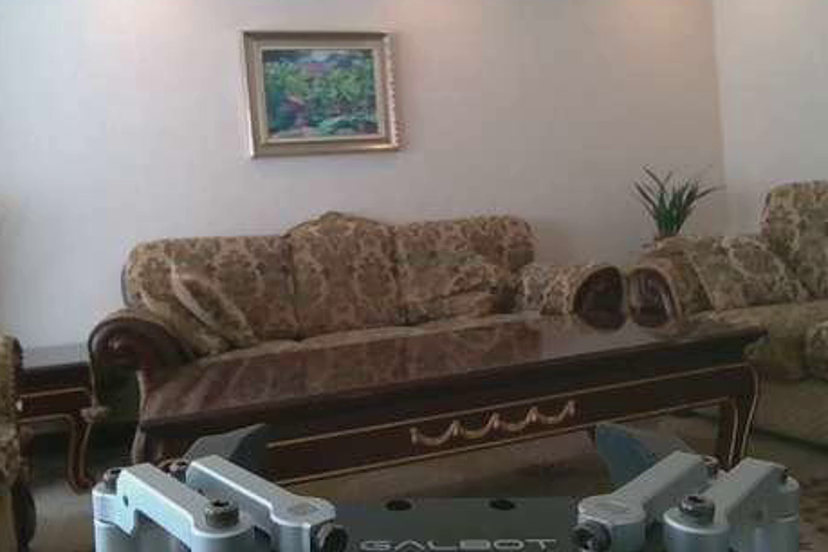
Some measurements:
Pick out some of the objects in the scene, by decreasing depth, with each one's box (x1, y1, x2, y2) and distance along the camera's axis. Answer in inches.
framed painting: [244, 32, 400, 157]; 145.9 in
patterned cushion: [287, 213, 402, 336]; 136.7 in
brown floral sofa: [90, 213, 624, 415]; 136.1 in
patterned cushion: [123, 236, 299, 341]; 131.0 in
patterned cushion: [687, 236, 808, 310]; 110.2 in
patterned cushion: [171, 267, 258, 348]; 110.1 in
wooden side table: [18, 345, 105, 491]; 103.5 in
dark wooden coffee table: [139, 317, 765, 482]; 66.6 in

